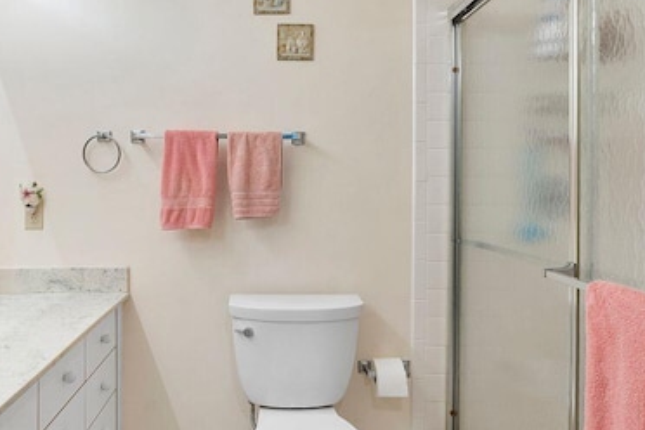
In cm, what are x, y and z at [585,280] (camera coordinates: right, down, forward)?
(55, 13, 108)

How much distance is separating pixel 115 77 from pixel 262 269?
0.90 m

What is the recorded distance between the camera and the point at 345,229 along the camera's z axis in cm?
178

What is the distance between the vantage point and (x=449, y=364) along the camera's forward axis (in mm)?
1846

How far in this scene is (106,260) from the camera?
1.68m

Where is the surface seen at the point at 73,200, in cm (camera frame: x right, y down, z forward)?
(-92, -6, 165)

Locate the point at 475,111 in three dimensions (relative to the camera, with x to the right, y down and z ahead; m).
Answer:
(0.51, -0.35, 1.62)

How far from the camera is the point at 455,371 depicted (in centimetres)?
184

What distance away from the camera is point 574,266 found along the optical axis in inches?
43.4

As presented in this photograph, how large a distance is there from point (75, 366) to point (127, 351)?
1.53 feet

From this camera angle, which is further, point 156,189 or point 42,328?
point 156,189

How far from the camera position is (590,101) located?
40.8 inches

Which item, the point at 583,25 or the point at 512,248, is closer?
the point at 583,25

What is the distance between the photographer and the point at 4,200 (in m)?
1.62

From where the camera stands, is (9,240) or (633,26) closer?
(633,26)

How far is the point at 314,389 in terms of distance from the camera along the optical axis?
1.63 meters

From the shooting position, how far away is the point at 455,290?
1.82 m

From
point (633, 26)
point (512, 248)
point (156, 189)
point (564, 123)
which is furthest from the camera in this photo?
point (156, 189)

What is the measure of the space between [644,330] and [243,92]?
1340 mm

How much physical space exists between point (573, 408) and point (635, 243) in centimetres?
43

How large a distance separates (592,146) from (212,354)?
54.3 inches

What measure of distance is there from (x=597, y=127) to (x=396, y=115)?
32.6 inches

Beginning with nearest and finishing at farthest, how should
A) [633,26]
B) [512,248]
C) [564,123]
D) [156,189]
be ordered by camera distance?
1. [633,26]
2. [564,123]
3. [512,248]
4. [156,189]
